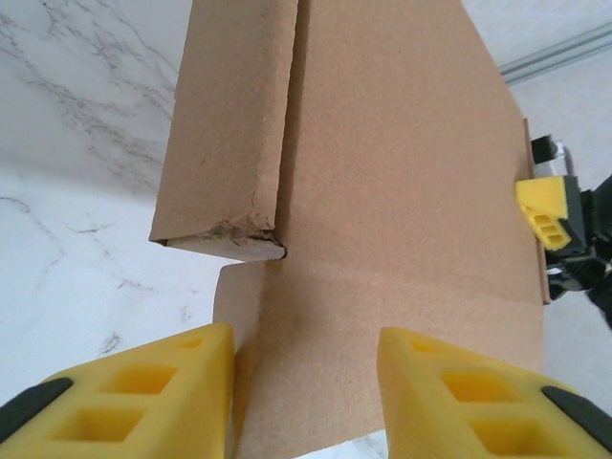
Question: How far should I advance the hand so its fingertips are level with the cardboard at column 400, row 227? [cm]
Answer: 5.0

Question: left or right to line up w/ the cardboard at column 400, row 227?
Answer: right

